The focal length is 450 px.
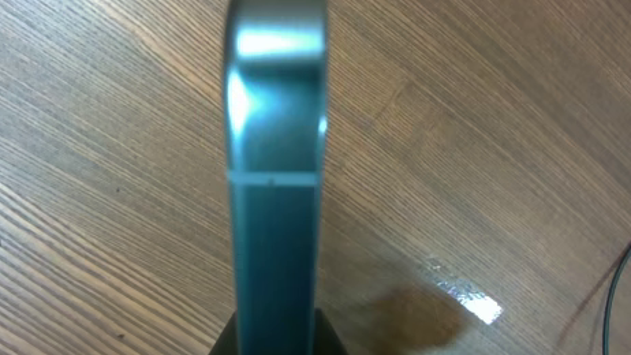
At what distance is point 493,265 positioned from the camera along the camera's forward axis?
37.1 cm

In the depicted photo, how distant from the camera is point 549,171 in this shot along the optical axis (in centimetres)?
36.9

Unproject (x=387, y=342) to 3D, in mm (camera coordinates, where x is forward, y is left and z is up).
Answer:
(358, -57, -131)

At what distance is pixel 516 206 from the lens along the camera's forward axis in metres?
0.367

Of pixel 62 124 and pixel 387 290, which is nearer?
pixel 62 124

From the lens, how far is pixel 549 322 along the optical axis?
395 mm

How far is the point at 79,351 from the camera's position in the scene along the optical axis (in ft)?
0.977

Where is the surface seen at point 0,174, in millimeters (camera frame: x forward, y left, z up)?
(266, 201, 2)

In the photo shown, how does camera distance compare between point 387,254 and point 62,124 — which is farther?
point 387,254

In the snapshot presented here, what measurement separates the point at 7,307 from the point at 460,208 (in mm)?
334

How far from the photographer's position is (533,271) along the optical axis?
0.382 m

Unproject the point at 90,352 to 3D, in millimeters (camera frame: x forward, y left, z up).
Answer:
(300, 159, -124)

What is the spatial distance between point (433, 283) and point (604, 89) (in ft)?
0.678

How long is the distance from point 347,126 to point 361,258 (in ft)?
0.331

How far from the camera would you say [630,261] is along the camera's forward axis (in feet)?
1.331

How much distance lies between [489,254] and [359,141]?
0.482 feet

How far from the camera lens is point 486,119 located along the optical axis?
0.347 meters

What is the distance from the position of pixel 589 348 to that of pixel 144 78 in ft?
1.435

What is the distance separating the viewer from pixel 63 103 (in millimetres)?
269

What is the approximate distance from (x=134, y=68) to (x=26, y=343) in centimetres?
20.2

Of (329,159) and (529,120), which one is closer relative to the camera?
(329,159)

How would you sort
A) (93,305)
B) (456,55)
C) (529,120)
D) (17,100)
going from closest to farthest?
1. (17,100)
2. (93,305)
3. (456,55)
4. (529,120)

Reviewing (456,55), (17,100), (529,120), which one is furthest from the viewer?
(529,120)
